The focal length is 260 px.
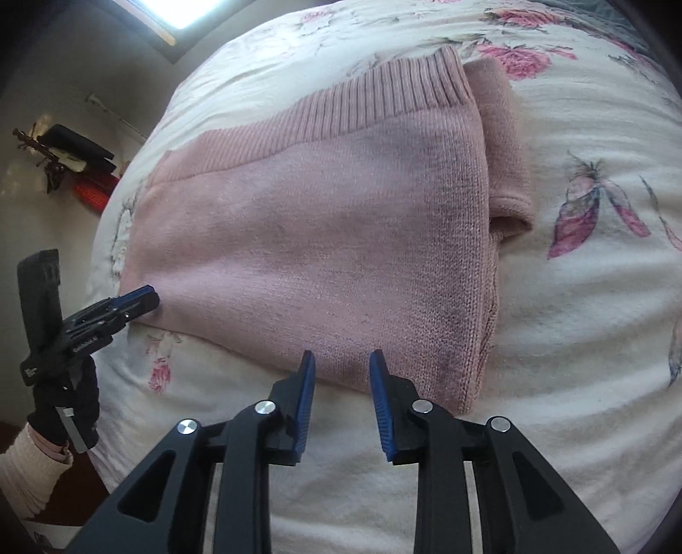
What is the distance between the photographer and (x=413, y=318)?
0.136 m

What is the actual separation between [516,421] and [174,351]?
28.3cm

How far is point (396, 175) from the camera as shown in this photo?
0.164 meters

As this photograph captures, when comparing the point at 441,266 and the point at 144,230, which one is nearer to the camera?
the point at 441,266

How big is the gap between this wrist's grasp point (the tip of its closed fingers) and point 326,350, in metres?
0.028

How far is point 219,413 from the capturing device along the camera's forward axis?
0.588 feet

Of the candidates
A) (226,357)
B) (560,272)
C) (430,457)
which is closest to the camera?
(430,457)

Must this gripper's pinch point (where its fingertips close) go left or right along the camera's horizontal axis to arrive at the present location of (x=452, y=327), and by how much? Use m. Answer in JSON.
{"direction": "right", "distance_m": 0.055}

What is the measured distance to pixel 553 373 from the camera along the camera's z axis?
0.102 meters

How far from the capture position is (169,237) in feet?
0.855

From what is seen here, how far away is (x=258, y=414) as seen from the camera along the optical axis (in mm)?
73

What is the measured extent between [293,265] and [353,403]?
0.336 ft

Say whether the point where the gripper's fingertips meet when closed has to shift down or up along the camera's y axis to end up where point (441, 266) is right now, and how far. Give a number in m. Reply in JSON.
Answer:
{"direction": "up", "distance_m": 0.048}

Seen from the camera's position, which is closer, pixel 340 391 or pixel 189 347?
pixel 340 391

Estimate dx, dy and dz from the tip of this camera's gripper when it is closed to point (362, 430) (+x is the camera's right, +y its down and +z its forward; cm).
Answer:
(0.9, 4.4, 0.3)

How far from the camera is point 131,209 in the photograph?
1.172 feet

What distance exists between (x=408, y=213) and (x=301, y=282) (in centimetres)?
8.4

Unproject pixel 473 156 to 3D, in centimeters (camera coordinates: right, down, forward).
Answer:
(8.3, -8.4, 13.6)

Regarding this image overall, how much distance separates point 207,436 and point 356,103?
0.246 metres

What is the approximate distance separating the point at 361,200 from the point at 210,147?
0.822 ft

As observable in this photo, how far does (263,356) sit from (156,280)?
18.8 centimetres

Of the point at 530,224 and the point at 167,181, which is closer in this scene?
the point at 530,224

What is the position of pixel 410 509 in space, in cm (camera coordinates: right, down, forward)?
(3.7, 12.2, 10.3)

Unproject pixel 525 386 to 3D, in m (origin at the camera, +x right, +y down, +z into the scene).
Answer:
(0.099, 0.053, 0.109)

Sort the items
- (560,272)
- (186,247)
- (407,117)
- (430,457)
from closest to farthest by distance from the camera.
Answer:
(430,457) < (560,272) < (407,117) < (186,247)

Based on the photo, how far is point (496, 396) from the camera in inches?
4.57

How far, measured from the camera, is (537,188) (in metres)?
0.125
